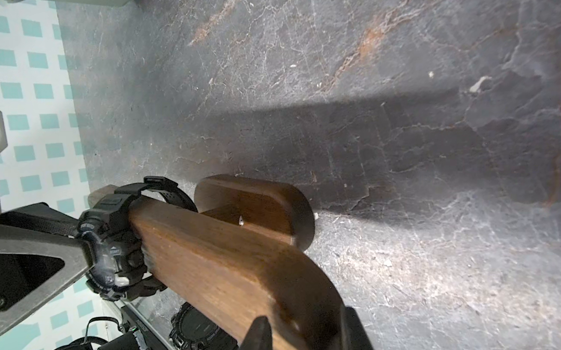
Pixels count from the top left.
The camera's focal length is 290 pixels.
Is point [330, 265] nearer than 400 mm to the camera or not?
yes
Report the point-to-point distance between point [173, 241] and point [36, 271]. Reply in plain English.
About 121 mm.
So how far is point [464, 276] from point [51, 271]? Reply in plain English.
About 244 mm.
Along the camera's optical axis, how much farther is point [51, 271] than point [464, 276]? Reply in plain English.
It's 63 mm farther away.
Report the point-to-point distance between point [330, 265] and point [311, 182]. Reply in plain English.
Roughly 54 mm in a straight line.
